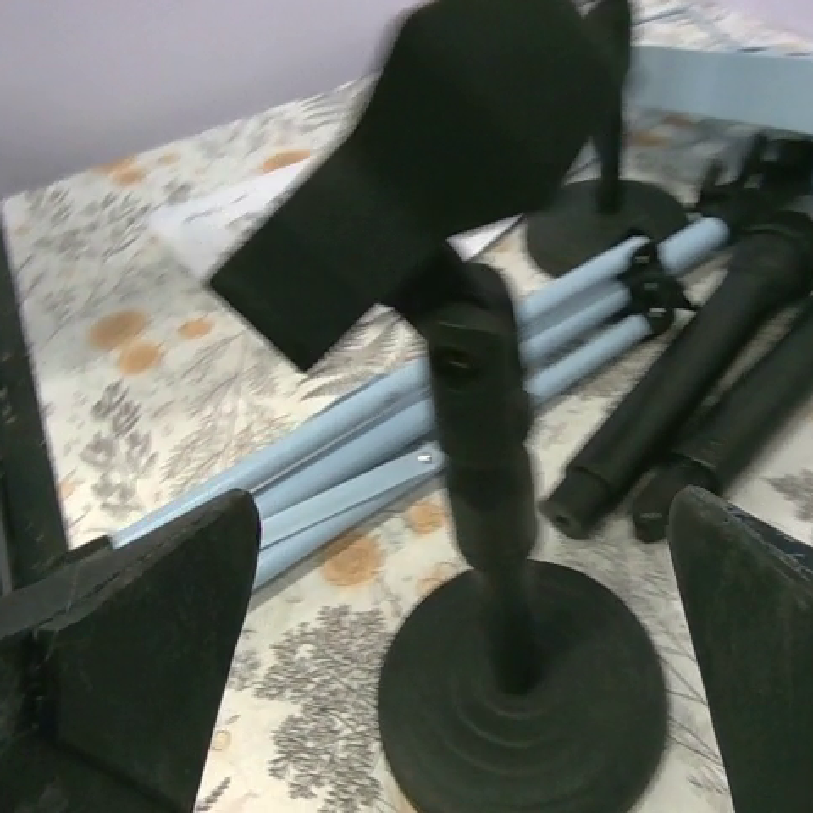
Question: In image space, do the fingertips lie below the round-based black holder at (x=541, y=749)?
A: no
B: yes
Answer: A

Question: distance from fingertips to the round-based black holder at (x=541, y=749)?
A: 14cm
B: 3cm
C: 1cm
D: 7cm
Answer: A

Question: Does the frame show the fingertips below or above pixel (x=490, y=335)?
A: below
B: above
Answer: A

